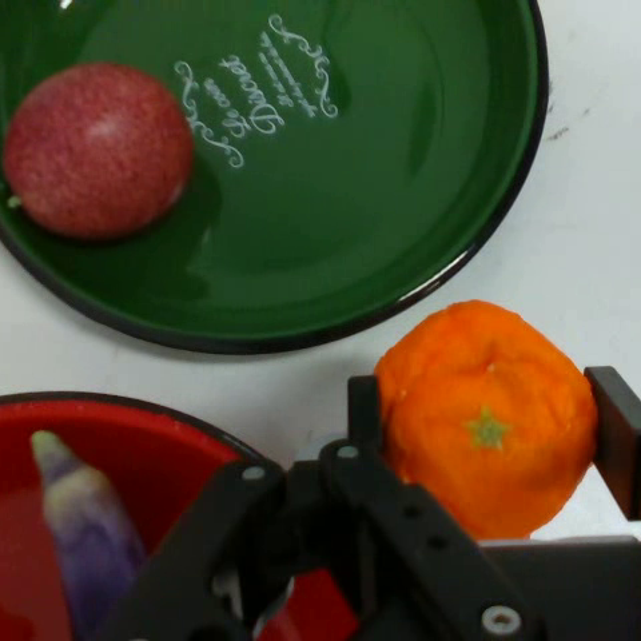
Using the usual image convention with the origin at the top-left corner, which has a greater row index: the red round fruit located at x=96, y=148 or the purple eggplant?
[1] the red round fruit [2] the purple eggplant
Answer:
[2] the purple eggplant
Should a rope on the red plate located at x=4, y=440 be pulled rightwards to centre it in the frame?
[1] no [2] yes
Answer:
[2] yes
